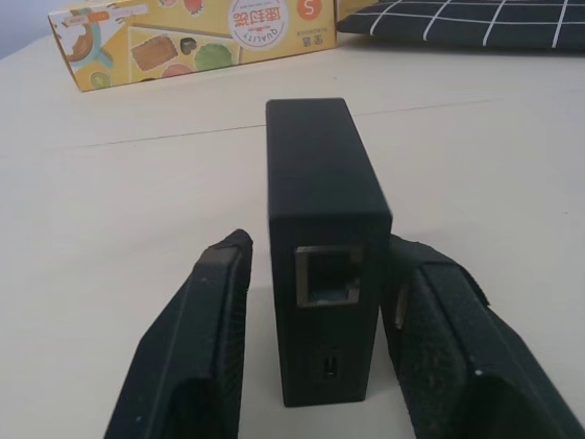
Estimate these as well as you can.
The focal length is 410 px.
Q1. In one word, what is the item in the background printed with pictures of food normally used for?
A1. Packaging

Q2. What is the distance between the camera and the spot at (x=74, y=72)? No need to be exact.
A2. 12 inches

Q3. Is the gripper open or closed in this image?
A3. Open

Q4. What's the distance from my viewpoint to the box at (x=326, y=242)? No need to be exact.
A4. 3 inches

Q5. Distance between the spot at (x=401, y=320) and the box at (x=326, y=242) please
No need to be exact.
A5. 1 inch

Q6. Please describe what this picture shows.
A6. A black rectangular object with a square recess on its front stands on a pale surface between two dark gripper fingers, with a colourful printed box and a dark item with white grid lines behind it.

